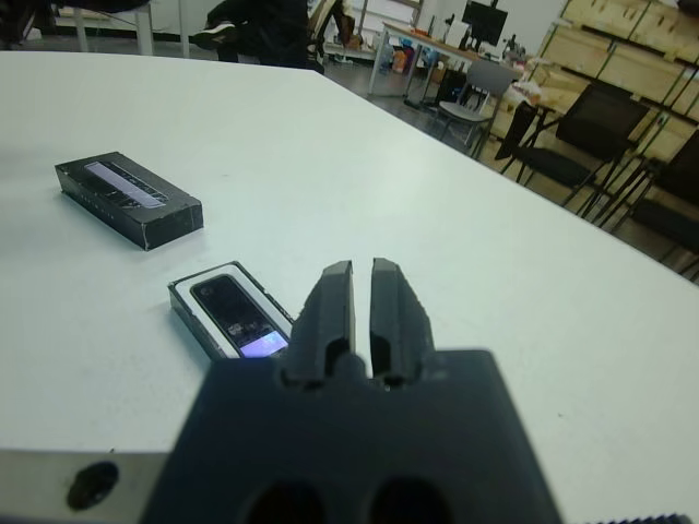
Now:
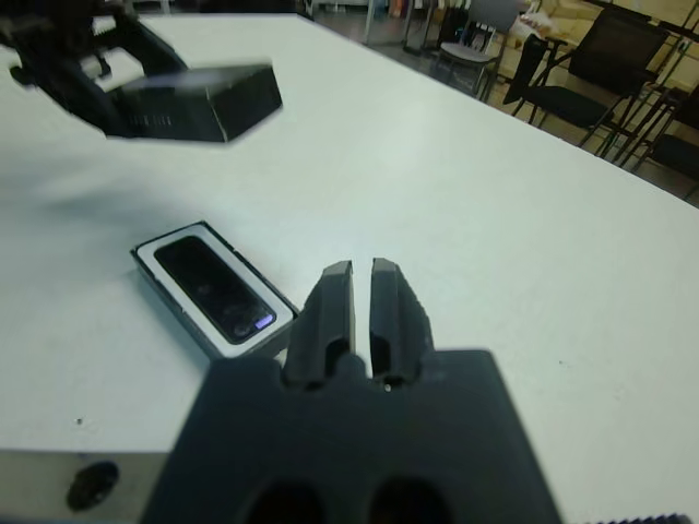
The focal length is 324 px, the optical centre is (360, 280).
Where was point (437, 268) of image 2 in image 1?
[444, 318]
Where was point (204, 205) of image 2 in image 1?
[231, 244]
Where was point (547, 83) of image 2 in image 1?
[536, 145]
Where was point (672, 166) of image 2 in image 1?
[650, 228]
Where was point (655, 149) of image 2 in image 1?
[635, 210]
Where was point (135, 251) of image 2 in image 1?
[173, 286]
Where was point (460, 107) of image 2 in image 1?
[461, 167]
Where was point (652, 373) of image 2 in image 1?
[640, 431]
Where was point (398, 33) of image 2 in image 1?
[399, 87]
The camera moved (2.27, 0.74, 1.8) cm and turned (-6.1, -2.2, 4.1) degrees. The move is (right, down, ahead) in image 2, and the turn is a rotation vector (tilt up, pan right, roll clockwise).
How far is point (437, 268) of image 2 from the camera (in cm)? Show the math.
Same point in image 1: (444, 318)
Lens distortion: small
Corrected for the turn = (444, 318) rotated by (6.1, 2.2, -4.1) degrees = (458, 277)
Parallax in x = 458 - 437 = 21 px
Pixels from centre = 458 - 360 = 98 px
Depth = (focal length × move right - pixels from centre × move ahead) / parallax = (324 × 2.27 - 98 × 1.8) / 21 = (735.48 - 176.4) / 21 = 559.08 / 21 = 26.6 cm
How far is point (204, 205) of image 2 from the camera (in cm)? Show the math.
Same point in image 1: (231, 244)
Lens distortion: small
Corrected for the turn = (231, 244) rotated by (6.1, 2.2, -4.1) degrees = (240, 218)
Parallax in x = 240 - 204 = 36 px
Pixels from centre = 240 - 360 = -120 px
Depth = (focal length × move right - pixels from centre × move ahead) / parallax = (324 × 2.27 - (-120) × 1.8) / 36 = (735.48 - (-216)) / 36 = 951.48 / 36 = 26.4 cm
